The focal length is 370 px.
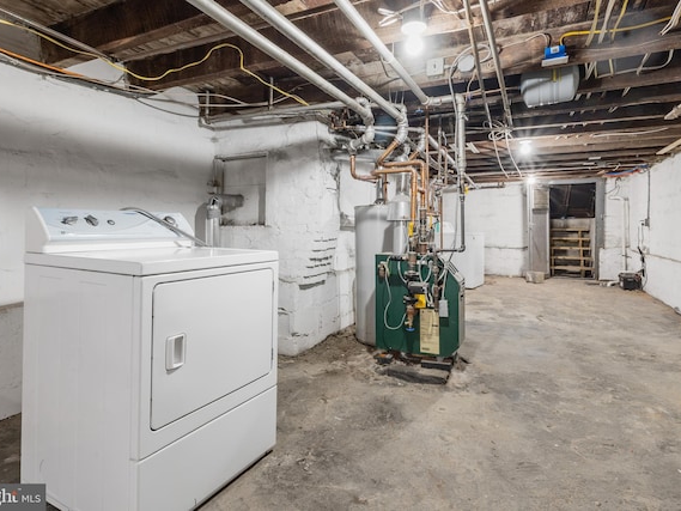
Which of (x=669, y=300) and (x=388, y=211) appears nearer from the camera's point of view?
(x=388, y=211)

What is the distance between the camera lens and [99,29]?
218cm

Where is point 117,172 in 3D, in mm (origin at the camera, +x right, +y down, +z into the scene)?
(-1594, -592, 2688)

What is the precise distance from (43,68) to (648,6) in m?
3.35

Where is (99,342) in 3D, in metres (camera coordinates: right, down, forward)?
(-0.86, 0.31, 1.35)

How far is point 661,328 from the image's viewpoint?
403cm

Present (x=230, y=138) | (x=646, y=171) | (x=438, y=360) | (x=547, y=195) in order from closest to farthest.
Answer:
(x=438, y=360) → (x=230, y=138) → (x=646, y=171) → (x=547, y=195)

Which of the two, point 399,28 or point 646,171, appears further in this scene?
point 646,171

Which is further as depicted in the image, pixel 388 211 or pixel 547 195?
pixel 547 195

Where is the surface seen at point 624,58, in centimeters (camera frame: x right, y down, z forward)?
(184, -128, 238)

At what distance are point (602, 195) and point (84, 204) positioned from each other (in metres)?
8.52

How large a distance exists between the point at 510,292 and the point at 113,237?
19.7ft

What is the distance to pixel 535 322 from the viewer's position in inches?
170

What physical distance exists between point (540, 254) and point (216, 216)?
692cm

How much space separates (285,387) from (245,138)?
2209mm

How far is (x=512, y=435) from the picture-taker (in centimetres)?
200

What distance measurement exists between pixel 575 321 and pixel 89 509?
15.6ft

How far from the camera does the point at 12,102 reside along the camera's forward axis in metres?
2.15

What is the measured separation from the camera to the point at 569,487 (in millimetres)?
1587

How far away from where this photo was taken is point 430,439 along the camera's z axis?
196 centimetres

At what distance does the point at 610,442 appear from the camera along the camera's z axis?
1922mm

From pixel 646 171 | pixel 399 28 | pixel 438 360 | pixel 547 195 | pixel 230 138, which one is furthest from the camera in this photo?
pixel 547 195

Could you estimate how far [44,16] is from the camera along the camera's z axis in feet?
7.24
